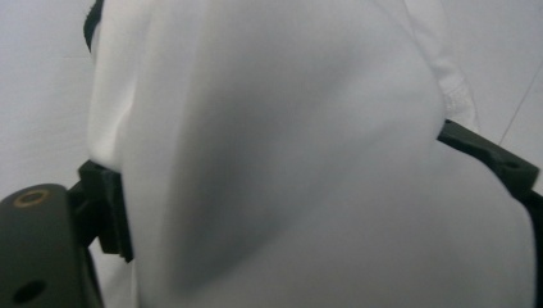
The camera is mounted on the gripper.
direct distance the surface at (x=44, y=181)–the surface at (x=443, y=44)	0.18 m
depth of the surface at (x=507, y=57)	0.14 m
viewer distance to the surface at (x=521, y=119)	0.13 m
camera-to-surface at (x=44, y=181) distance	0.10 m
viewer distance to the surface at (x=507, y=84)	0.13 m
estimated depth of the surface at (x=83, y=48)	0.11 m
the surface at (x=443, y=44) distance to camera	0.13 m
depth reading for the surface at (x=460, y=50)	0.13 m
